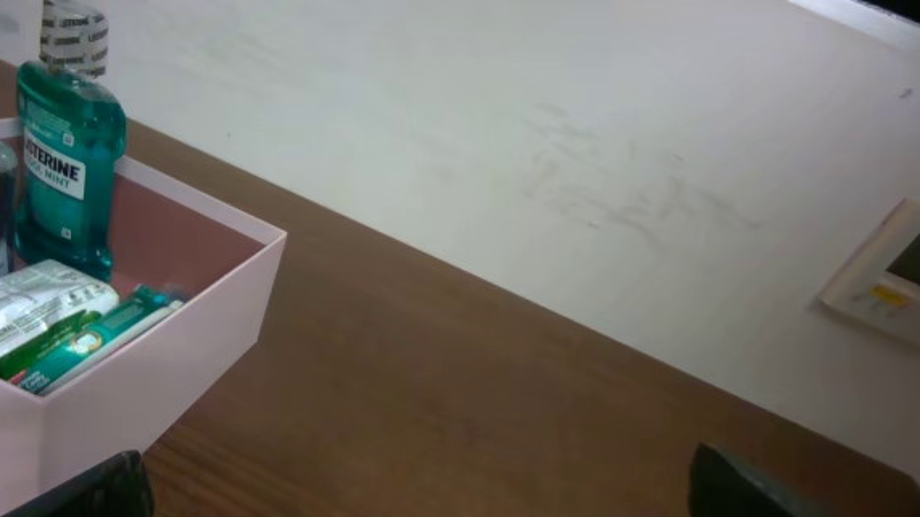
> How would the gripper need to translate, in its own coordinates, for its tips to touch the teal bottle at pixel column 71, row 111? Give it in cm. A rough figure will do.
left by 19 / up by 4 / forward by 24
